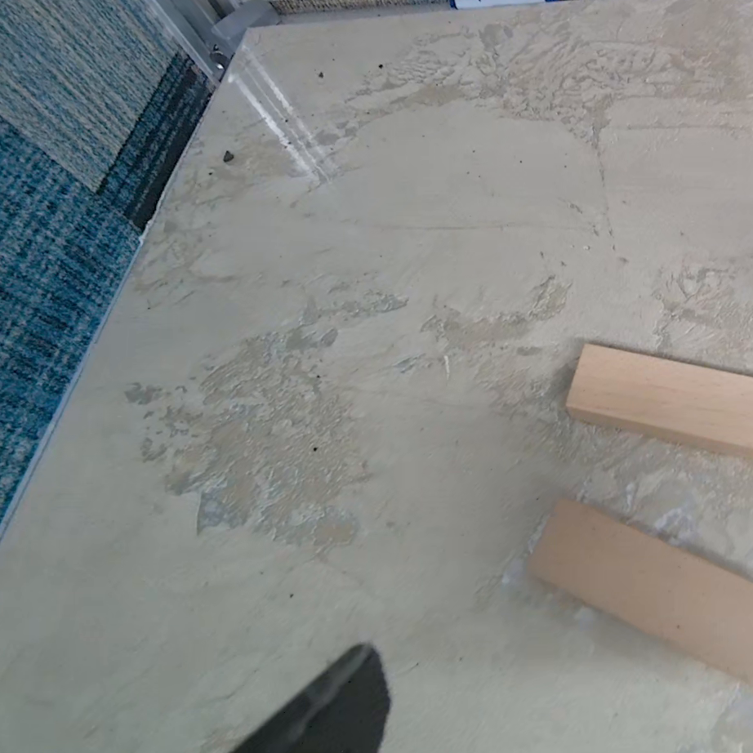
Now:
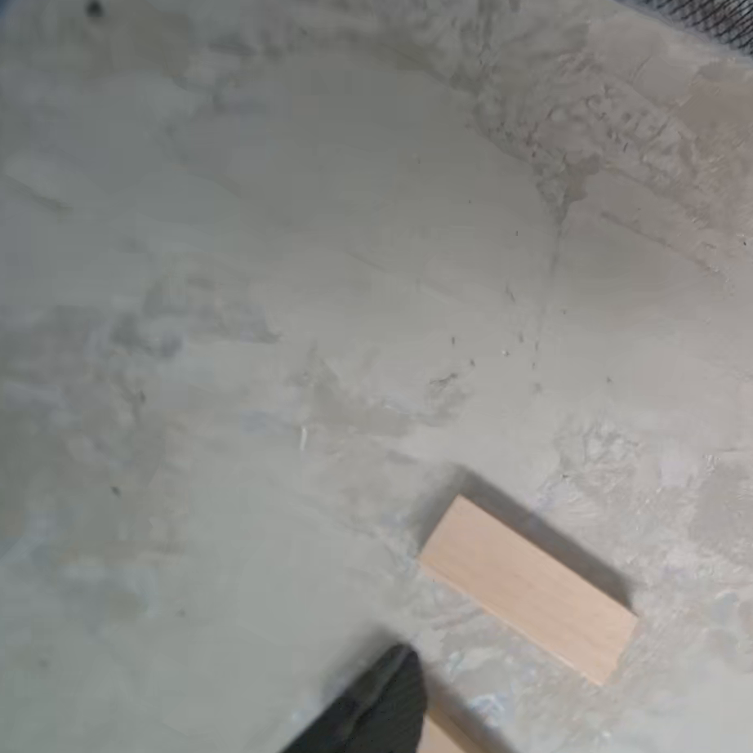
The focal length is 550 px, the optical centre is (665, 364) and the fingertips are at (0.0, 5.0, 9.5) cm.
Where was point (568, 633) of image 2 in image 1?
[724, 416]
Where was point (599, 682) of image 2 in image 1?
out of view
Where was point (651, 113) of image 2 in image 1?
[639, 51]
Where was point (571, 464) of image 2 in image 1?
[675, 305]
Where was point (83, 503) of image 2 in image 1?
[294, 465]
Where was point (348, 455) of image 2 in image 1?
[485, 363]
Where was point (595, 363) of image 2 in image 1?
[665, 226]
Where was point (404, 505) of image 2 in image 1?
[544, 383]
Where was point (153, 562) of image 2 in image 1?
[355, 491]
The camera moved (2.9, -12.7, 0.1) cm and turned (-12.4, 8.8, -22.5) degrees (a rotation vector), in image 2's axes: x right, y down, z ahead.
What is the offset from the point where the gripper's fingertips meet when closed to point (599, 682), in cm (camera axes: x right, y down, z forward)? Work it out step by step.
Match in image 1: out of view, so can't triangulate
Depth ≈ 22.1 cm
Right of the camera ≈ -2.7 cm
Down from the camera ≈ 12.0 cm
Offset = (right, down, depth) − fingertips = (-2.7, 12.0, 22.1) − (0.0, 5.0, 9.5) = (-2.7, 7.0, 12.6) cm
Is that point where the fingertips would close? no
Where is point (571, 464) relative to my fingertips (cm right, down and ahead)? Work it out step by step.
Match in image 1: (675, 305)
Lens distortion: small
Corrected for the turn = (675, 305) rotated by (12.4, -8.8, 22.5) degrees = (638, 174)
Shift in y = 174 − 464 = -290 px
Pixels from centre = 174 − 364 = -190 px
Depth = (focal length × move down − pixels from centre × move ahead) ÷ shift = (550 × (-12.7) − (-190) × 0.1) ÷ (-290) = (-6985 − (-19)) ÷ (-290) = -6966 ÷ (-290) = 24.0 cm
Right of the camera ≈ -4.1 cm
Down from the camera ≈ 4.1 cm
Offset = (right, down, depth) − fingertips = (-4.1, 4.1, 24.0) − (0.0, 5.0, 9.5) = (-4.1, -0.9, 14.5) cm
Is that point where the fingertips would close? no
